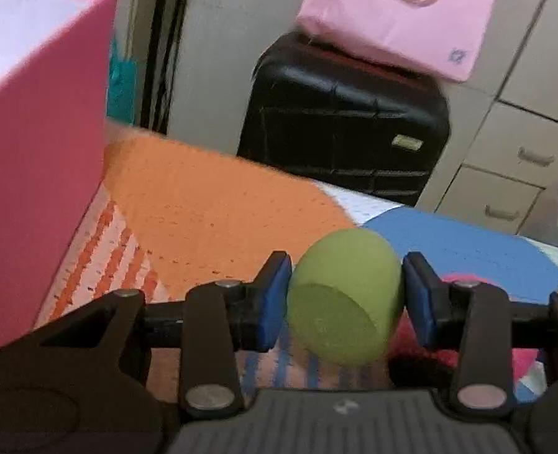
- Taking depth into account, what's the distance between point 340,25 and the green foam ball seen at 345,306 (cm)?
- That's roughly 68.4cm.
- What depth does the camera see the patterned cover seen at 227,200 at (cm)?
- Looks like 26.0cm.
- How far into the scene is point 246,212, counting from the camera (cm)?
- That's 25.7cm.
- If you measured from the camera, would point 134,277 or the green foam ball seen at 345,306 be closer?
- The green foam ball seen at 345,306, by the look of it.
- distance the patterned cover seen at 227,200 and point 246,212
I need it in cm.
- About 1.3cm.
